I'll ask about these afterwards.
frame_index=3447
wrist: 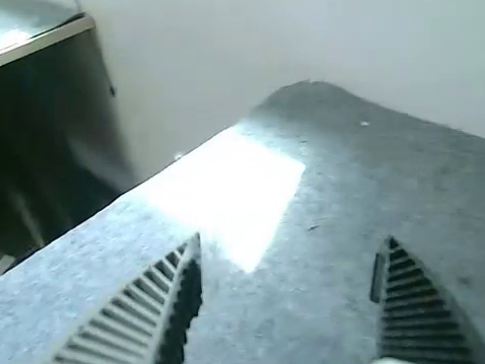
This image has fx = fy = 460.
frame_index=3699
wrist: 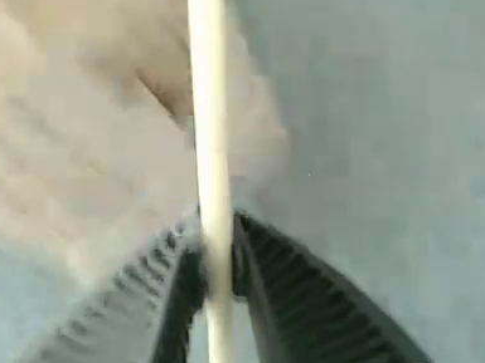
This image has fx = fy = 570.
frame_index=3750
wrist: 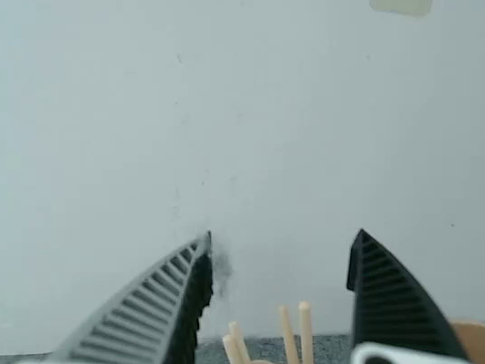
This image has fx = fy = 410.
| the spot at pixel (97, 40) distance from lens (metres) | 0.31 |
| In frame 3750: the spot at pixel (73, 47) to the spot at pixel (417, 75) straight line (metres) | 0.27 |
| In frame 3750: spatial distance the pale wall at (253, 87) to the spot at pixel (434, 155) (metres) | 0.17 |
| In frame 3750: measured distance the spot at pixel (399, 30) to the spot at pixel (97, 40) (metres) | 0.23 |
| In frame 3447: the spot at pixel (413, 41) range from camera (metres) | 0.51 |
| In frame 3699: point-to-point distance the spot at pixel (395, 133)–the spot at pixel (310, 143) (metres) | 0.04 |
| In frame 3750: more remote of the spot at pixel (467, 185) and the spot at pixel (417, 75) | spot at pixel (467, 185) |
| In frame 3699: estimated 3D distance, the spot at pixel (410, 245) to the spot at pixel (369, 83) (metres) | 0.08 |
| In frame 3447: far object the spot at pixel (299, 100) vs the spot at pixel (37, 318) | spot at pixel (299, 100) |
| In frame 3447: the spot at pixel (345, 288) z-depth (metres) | 0.37 |
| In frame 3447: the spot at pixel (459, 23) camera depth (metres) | 0.46 |
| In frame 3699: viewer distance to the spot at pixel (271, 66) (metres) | 0.29 |
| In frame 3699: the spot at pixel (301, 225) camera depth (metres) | 0.27 |
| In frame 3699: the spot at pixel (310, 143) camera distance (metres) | 0.28 |
